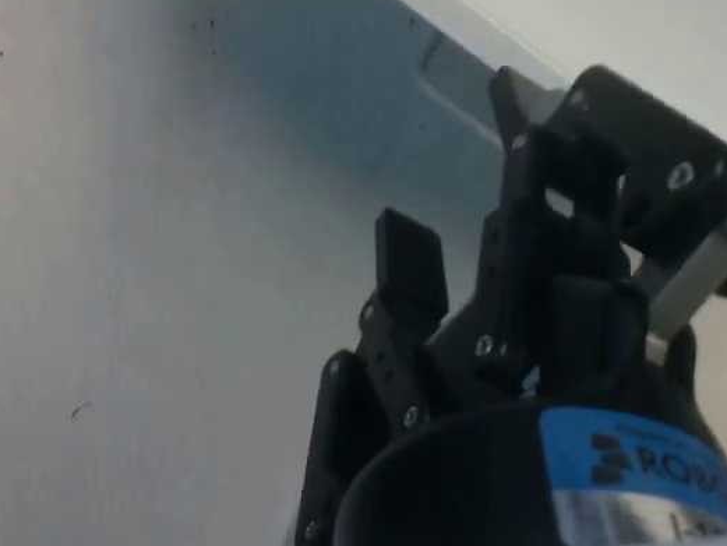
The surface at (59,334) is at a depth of 53cm.
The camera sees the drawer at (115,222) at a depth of 52cm.
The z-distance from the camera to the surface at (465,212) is 52cm.
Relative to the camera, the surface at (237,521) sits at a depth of 55cm.
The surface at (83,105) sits 51cm from the camera.
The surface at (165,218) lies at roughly 52cm from the camera.
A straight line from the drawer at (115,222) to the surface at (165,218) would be 3cm long.
